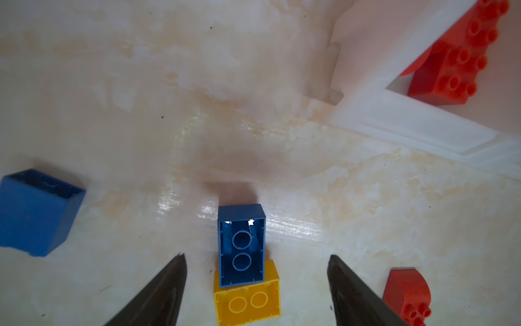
Pushing the blue brick seen at 241,220 in a straight line until it touches the red lego seen at 407,292: which way does the blue brick seen at 241,220 travel in the camera's view, left or right?

right

If the camera image is displayed rotated a half-turn, which side, left or right, would the red lego seen at 407,292 be on relative to the yellow brick seen at 245,303?

left

Ranked by vertical place in the image, with rank 1 nearest the top edge, which of the red lego seen at 407,292 or the blue brick seen at 241,220 has the lower-numbered rank?

the blue brick

